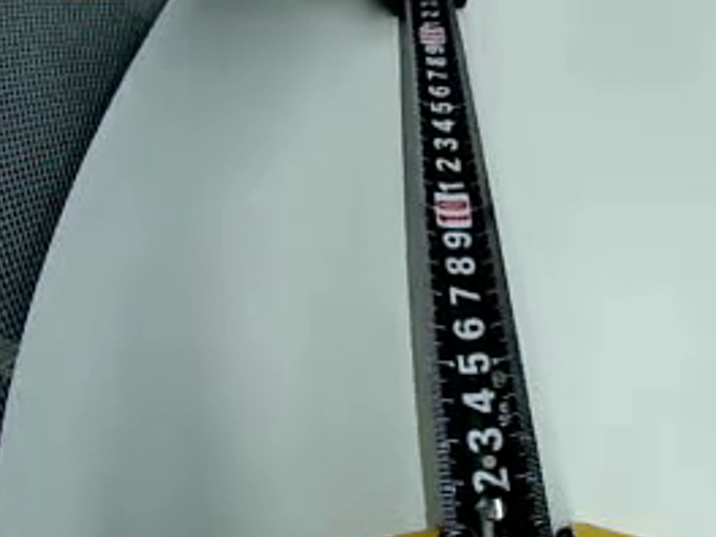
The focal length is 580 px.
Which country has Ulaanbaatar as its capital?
Ulaanbaatar is the capital of Mongolia.
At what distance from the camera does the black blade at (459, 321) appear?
roughly 151 mm
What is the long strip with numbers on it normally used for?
Measuring lengths
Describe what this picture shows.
A black measuring tape with white numbers is stretched out over a pale, smooth surface, with dark woven material at the left and small yellow parts at the bottom edge.
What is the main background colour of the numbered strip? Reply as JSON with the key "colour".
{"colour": "black"}
